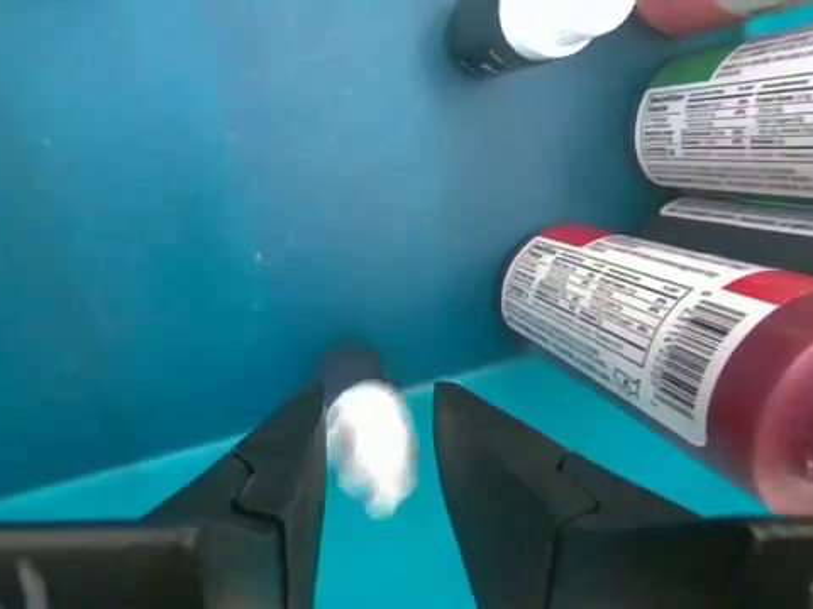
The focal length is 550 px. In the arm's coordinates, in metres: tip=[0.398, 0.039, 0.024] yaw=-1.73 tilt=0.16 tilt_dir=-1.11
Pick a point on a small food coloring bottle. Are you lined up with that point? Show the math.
Small food coloring bottle: pixel (373, 447)
Where the gripper would land: (380, 400)
Offset right in the image ≈ -0.003 m
Offset up in the image ≈ -0.007 m
Image right, in the arm's axes = (cos(yaw), sin(yaw)) = (cos(-1.73), sin(-1.73)) = (-0.159, -0.987)
Image up, in the arm's axes = (-sin(yaw), cos(yaw)) = (0.987, -0.159)
Move = offset right × image right + offset up × image up = -0.003 × (-0.159, -0.987) + (-0.007) × (0.987, -0.159) = (-0.006, 0.004) m
New position = tip + move = (0.398, 0.039) + (-0.006, 0.004) = (0.392, 0.043) m
Length of the move = √((-0.006)² + 0.004²) = 0.007 m
Lined up (within 0.02 m)? 0.007 < 0.02, so yes
